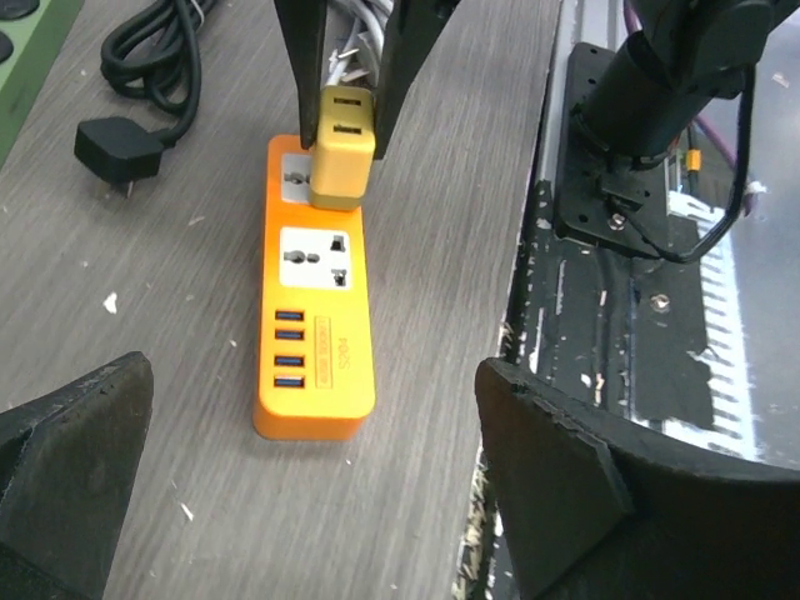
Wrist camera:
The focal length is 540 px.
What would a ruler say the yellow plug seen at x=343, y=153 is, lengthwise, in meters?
I'd say 0.056m.
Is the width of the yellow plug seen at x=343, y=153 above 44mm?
No.
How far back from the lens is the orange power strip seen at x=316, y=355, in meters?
About 0.230m.
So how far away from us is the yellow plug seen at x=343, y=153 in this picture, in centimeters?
Its depth is about 23.6cm.
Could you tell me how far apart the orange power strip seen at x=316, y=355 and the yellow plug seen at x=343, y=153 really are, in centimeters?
Roughly 8.9cm in a straight line.
